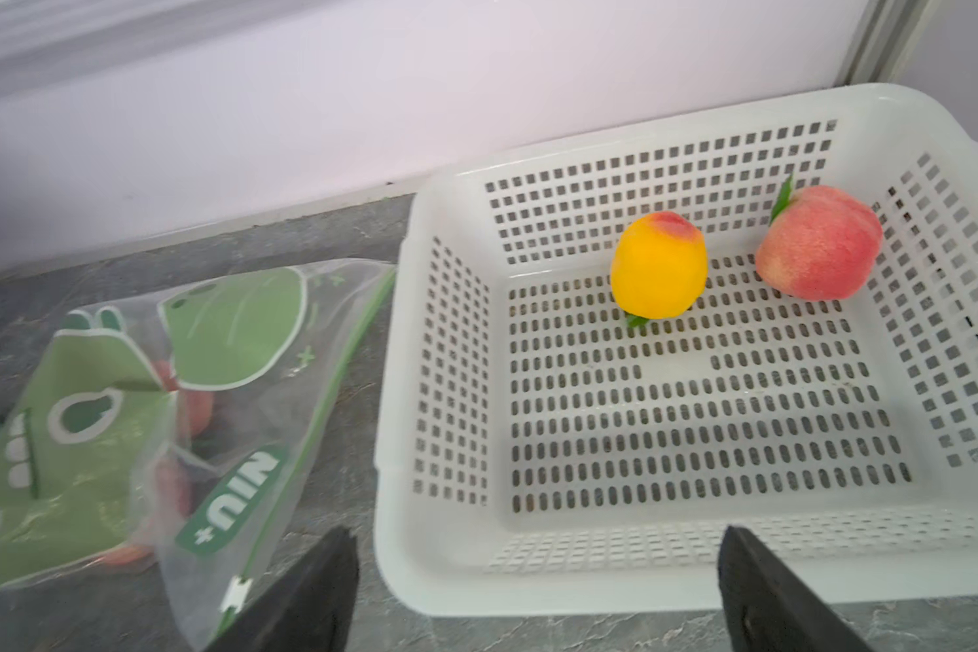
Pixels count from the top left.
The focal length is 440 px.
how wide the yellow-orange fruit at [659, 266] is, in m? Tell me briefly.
It's about 0.064 metres across.

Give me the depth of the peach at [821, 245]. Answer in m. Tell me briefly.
0.282 metres or so.

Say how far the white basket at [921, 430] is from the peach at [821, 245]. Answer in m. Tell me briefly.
Approximately 0.127 metres.

